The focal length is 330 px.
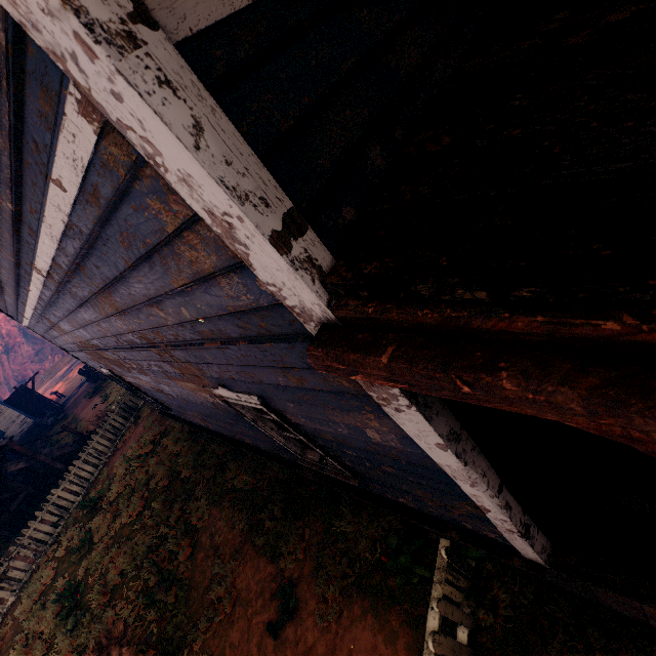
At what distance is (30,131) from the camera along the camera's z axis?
1.14m

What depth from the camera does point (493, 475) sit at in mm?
2033

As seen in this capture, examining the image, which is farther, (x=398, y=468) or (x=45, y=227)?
(x=398, y=468)

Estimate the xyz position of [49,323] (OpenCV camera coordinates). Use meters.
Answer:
(-4.51, -0.07, 5.31)

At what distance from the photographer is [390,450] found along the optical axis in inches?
87.5

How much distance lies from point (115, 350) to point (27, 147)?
11.8 feet

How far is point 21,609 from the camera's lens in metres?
9.14

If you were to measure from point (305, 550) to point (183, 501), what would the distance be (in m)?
4.47

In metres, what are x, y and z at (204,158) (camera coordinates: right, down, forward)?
(-0.32, -0.45, 0.86)

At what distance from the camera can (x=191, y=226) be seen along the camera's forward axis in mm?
1166

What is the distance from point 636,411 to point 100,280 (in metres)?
2.61

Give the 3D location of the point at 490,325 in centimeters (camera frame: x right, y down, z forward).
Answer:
(42, -1, 85)

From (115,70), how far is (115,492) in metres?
13.0

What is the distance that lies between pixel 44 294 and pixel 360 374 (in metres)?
3.98

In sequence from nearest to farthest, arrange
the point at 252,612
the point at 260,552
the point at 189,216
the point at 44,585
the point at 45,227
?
the point at 189,216 → the point at 45,227 → the point at 252,612 → the point at 260,552 → the point at 44,585

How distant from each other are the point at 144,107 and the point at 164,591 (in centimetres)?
894

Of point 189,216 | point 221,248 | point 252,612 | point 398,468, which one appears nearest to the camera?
point 189,216

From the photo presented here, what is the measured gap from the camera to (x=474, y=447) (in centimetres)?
187

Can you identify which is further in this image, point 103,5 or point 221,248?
point 221,248

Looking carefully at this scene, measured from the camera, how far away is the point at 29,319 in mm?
6219

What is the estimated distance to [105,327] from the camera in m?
3.43

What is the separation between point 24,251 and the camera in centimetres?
248
